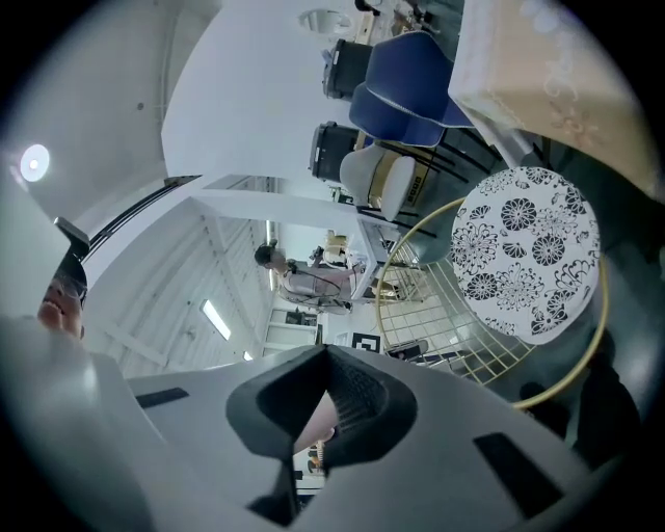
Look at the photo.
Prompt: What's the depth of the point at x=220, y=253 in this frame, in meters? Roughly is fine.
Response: ~2.51 m

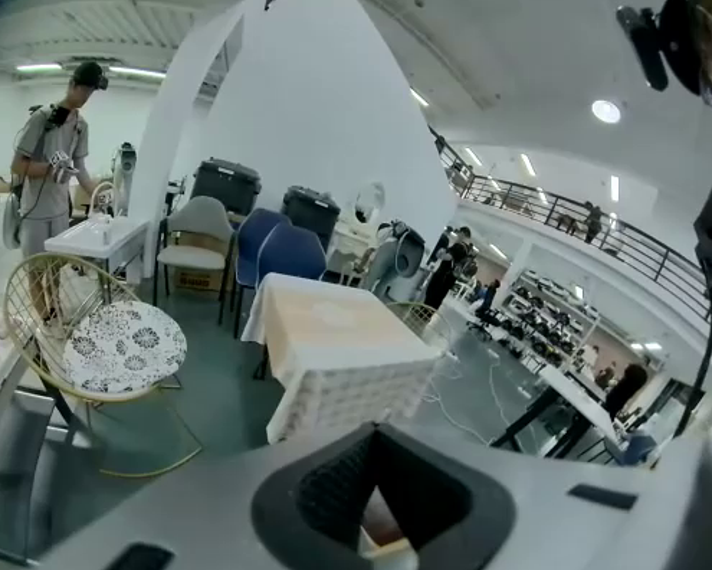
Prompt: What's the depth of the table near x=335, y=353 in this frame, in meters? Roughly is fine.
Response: ~0.62 m

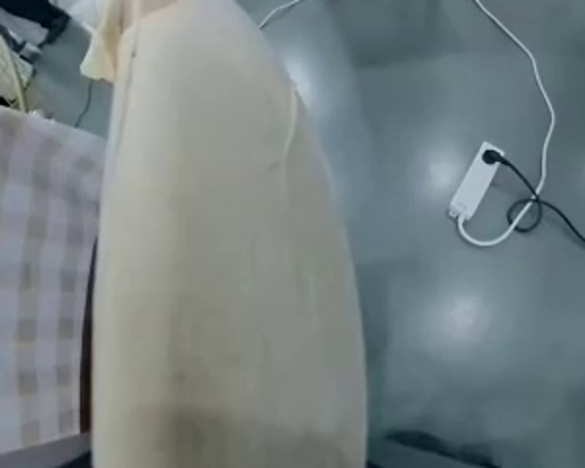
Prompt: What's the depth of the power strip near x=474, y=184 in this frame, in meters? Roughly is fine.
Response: ~0.65 m

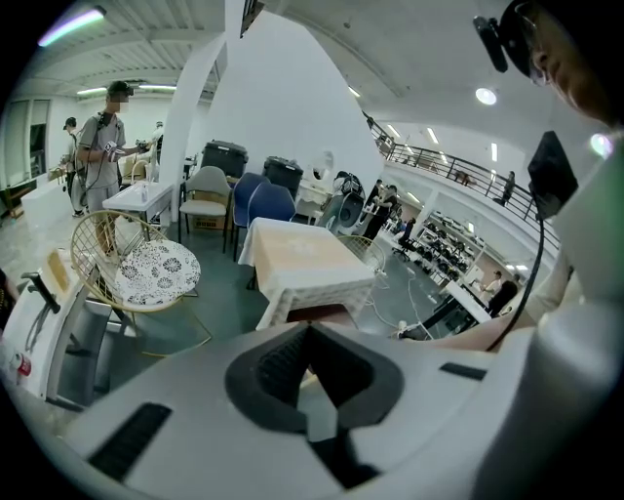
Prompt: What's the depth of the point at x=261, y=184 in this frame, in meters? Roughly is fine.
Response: ~1.18 m

